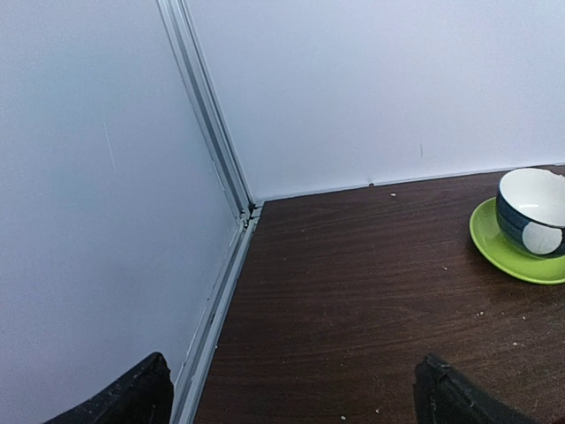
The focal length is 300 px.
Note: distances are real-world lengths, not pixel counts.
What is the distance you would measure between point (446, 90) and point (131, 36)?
42.4cm

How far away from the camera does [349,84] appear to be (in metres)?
0.387

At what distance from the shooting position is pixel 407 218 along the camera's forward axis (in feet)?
1.181

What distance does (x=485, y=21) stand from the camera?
0.969 ft

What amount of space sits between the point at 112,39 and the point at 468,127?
0.491 meters

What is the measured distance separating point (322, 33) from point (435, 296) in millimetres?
355

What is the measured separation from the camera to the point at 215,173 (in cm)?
43.3

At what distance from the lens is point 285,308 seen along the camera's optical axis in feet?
0.959

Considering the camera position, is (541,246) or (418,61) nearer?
(541,246)

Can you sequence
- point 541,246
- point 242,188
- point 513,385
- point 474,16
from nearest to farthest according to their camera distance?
point 513,385 < point 541,246 < point 474,16 < point 242,188

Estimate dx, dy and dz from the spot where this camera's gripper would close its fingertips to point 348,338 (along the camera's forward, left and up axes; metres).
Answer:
(0.153, -0.050, -0.051)

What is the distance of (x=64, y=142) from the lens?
0.179m

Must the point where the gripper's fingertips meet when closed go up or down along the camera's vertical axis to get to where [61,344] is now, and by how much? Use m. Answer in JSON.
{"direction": "down", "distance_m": 0.031}

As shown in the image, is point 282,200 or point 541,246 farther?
point 282,200

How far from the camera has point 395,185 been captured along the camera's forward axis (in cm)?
43.2

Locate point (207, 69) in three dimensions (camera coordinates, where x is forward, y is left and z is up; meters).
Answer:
(0.392, 0.122, 0.226)

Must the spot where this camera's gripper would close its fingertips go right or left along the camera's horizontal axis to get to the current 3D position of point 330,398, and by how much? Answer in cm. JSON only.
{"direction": "right", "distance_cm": 3.1}

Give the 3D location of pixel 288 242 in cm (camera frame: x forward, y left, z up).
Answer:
(38.3, 0.2, -2.8)

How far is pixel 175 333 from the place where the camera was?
0.898 feet

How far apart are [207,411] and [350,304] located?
0.166m

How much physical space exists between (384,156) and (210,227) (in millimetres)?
281

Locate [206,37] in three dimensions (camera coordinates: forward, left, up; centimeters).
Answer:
(36.6, 12.2, 26.8)

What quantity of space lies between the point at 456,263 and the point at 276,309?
0.642 feet

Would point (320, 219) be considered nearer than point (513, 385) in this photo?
No

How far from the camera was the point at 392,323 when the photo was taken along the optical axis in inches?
9.66

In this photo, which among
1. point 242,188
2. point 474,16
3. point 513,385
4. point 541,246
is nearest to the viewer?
point 513,385

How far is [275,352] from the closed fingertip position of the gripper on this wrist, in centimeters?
17.3
